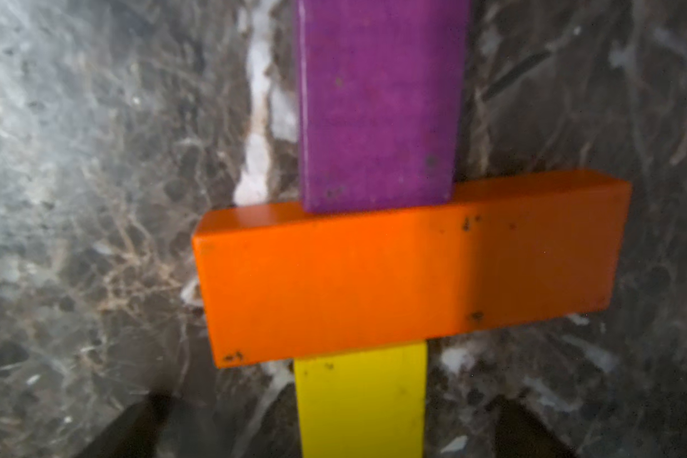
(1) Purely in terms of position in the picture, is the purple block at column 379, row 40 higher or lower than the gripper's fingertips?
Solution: Higher
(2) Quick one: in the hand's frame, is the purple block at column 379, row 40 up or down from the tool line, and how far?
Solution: Up by 8.3 centimeters
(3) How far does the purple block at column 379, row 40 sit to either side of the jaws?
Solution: Right by 1.0 centimeters
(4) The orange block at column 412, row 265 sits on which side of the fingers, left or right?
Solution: Right
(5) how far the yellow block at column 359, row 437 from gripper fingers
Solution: Around 1.2 centimeters
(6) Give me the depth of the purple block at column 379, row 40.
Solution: Around 6.2 centimeters
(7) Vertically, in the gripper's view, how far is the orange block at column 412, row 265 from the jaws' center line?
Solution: Up by 4.5 centimeters
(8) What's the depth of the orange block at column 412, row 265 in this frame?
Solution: Around 7.5 centimeters
